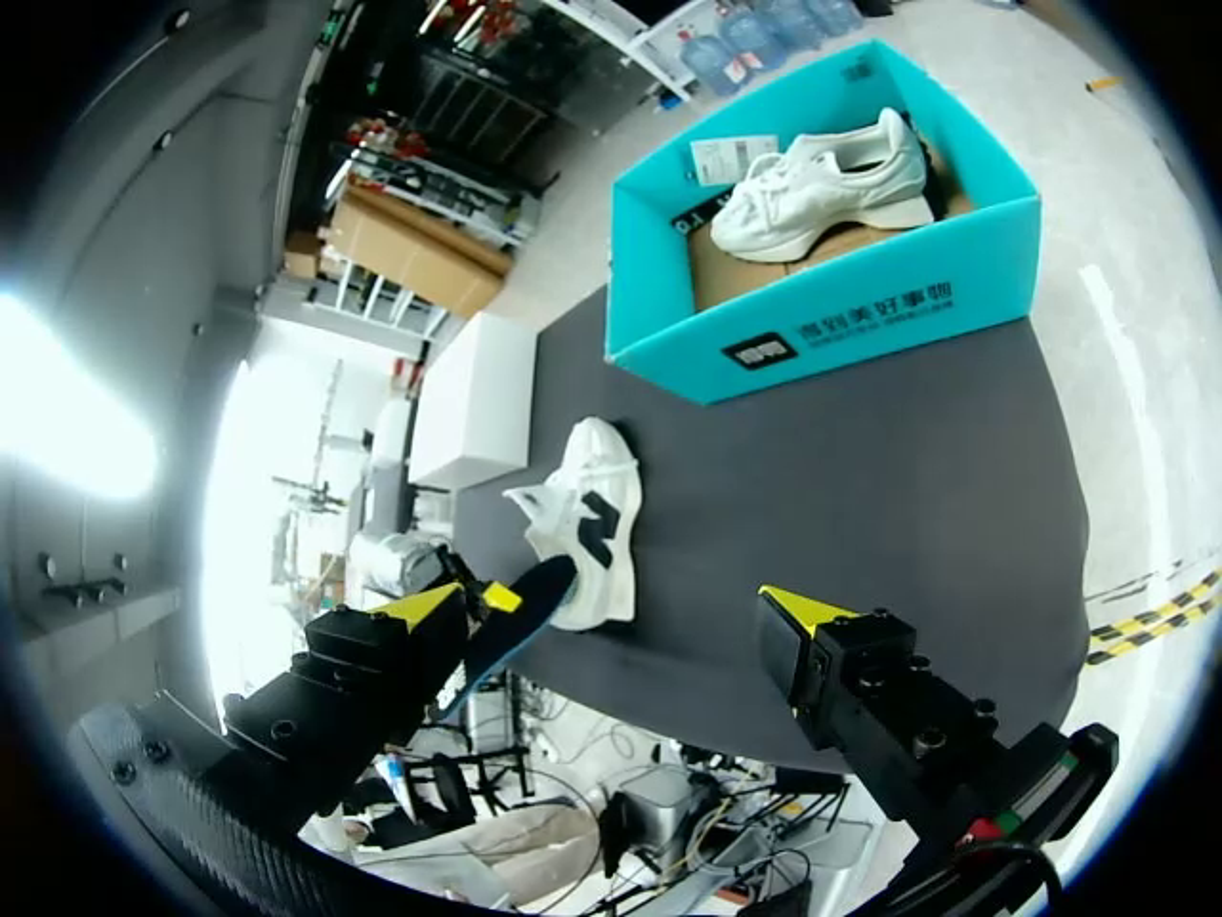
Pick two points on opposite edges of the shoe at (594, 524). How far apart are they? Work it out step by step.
Real span ≈ 14.6 cm
Opposite edges: (532, 547), (638, 508)
Apparent span = √((638 - 532)² + (547 - 508)²) = 113 px
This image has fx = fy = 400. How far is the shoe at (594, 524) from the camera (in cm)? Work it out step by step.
Distance from the camera = focal length · real span / apparent span = 400 · 14.6 / 113 = 51.7 cm
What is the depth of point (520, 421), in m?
0.774
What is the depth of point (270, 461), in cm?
326.2
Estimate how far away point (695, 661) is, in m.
0.409
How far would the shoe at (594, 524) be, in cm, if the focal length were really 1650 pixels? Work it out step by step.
Distance from the camera = focal length · real span / apparent span = 1650 · 14.6 / 113 = 213.2 cm
